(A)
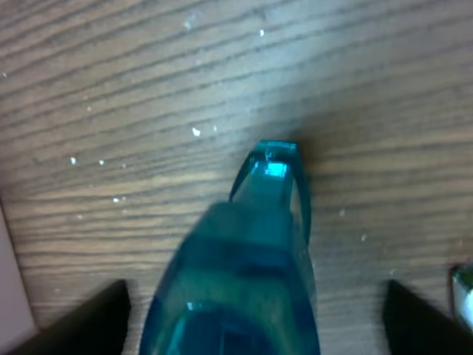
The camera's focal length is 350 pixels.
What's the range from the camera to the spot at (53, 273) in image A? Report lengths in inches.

9.0 inches

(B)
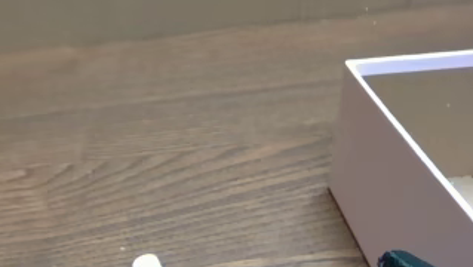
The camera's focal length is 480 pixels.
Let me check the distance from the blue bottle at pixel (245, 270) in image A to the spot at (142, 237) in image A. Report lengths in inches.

5.9 inches

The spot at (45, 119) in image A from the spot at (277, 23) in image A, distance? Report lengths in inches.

5.5 inches

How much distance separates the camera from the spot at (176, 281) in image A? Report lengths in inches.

3.0 inches

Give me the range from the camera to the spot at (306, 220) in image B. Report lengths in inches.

13.6 inches

